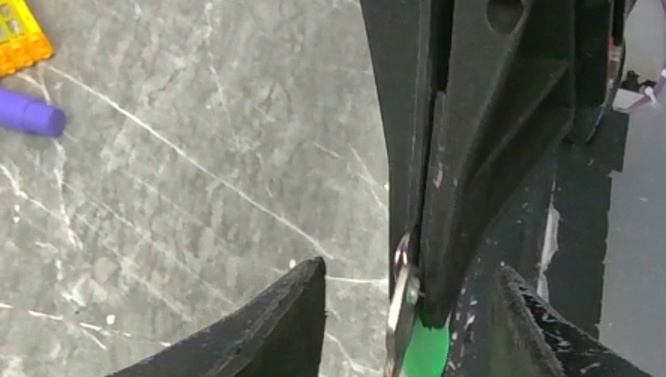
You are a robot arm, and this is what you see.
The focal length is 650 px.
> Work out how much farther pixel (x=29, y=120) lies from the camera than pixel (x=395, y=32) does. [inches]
17.1 inches
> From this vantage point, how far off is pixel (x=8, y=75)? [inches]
24.9 inches
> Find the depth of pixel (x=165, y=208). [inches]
22.3 inches
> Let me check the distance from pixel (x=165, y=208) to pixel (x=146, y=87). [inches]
4.9 inches
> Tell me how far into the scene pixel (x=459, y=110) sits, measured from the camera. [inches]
5.8 inches
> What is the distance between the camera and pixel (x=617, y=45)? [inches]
7.0 inches
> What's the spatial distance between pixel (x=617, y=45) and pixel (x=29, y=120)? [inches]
20.7 inches
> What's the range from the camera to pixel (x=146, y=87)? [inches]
24.5 inches
